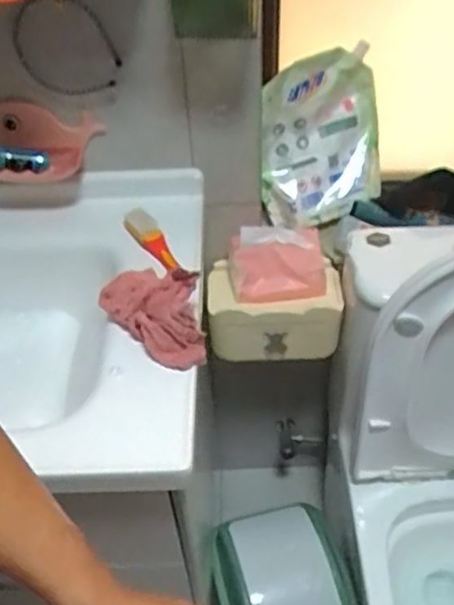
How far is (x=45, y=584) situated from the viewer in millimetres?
417

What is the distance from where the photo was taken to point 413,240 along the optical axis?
948 millimetres

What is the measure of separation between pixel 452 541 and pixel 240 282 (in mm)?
626

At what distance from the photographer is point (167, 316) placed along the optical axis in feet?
2.314

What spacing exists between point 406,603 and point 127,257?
79.9 cm

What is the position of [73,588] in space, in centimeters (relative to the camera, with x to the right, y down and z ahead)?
(-10.5, 19.6, 42.1)

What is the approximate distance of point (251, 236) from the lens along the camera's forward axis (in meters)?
0.966

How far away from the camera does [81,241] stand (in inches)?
37.38

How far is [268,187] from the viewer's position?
1.085 metres

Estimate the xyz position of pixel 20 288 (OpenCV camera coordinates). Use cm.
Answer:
(-30.6, -1.9, 95.4)

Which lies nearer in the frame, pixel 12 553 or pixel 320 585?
pixel 12 553

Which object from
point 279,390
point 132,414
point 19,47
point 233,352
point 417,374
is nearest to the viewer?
point 132,414

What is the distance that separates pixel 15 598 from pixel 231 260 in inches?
22.87

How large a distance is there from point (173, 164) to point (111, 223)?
0.411 feet

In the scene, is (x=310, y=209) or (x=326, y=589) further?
(x=310, y=209)

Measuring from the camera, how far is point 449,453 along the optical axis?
993 millimetres

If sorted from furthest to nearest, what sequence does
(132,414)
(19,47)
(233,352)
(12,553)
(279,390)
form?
(279,390) → (233,352) → (19,47) → (132,414) → (12,553)

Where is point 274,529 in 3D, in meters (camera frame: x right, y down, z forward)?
(0.082, 0.395, 1.060)

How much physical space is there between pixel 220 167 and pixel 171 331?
34.3cm

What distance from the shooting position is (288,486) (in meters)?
1.496

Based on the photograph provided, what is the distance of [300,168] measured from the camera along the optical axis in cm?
107.0

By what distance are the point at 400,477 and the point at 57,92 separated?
2.613 ft

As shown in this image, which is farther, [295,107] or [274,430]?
[274,430]
